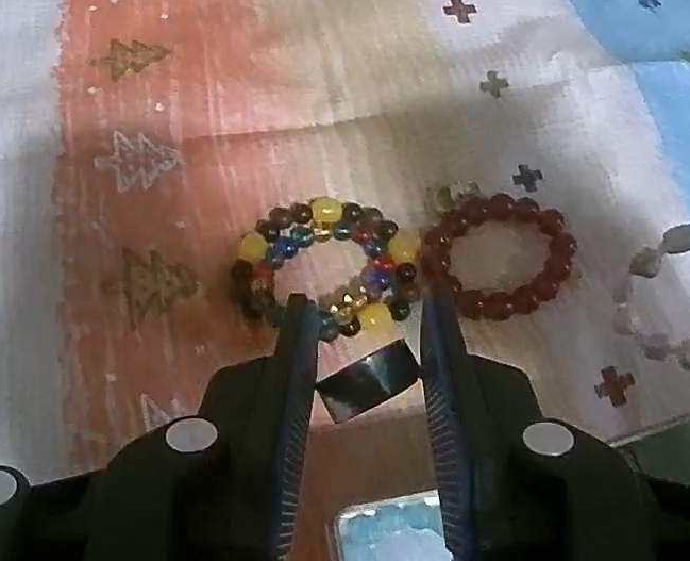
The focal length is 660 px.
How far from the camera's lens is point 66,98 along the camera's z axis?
1.004 feet

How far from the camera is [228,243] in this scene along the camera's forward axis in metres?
0.289

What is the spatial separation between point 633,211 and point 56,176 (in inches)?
11.42

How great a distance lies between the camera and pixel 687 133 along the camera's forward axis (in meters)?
0.339

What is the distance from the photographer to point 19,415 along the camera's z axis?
0.801 feet

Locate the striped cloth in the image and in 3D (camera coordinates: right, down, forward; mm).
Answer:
[568, 9], at (142, -167, 369)

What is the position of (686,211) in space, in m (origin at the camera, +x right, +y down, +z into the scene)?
(0.185, -0.031, 0.320)

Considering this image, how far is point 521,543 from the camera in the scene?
0.067 meters

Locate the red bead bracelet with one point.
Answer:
[499,256]

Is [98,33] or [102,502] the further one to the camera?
[98,33]

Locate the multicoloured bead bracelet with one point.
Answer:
(326,269)

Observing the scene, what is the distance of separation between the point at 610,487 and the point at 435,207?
0.815 feet

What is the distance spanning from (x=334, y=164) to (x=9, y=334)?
0.173 metres

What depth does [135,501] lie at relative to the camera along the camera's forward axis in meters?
0.068

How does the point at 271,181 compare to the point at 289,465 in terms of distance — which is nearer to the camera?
the point at 289,465

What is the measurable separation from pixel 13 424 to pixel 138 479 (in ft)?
0.685

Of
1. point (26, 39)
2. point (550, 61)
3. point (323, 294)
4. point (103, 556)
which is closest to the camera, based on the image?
point (103, 556)

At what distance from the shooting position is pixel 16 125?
0.969ft

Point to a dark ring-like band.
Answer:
[366,383]

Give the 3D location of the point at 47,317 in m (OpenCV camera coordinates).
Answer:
(-0.128, 0.020, 0.262)

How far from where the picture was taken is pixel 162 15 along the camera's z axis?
33.7 cm
